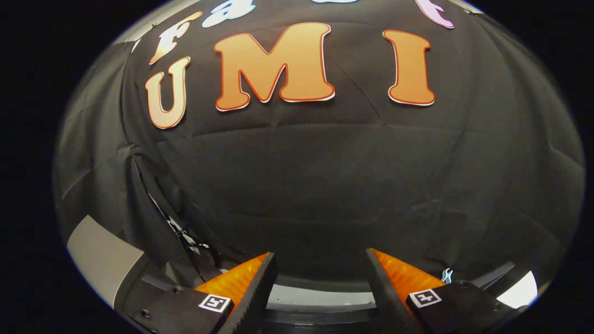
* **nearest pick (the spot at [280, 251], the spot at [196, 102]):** The spot at [196, 102]
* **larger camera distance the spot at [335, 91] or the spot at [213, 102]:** The spot at [213, 102]
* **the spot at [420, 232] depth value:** 60.2 centimetres
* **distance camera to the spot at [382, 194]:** 58.1 centimetres
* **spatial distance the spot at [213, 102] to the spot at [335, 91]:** 42.3 centimetres
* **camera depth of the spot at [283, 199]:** 68.3 centimetres
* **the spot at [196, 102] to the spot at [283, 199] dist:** 56.0 centimetres
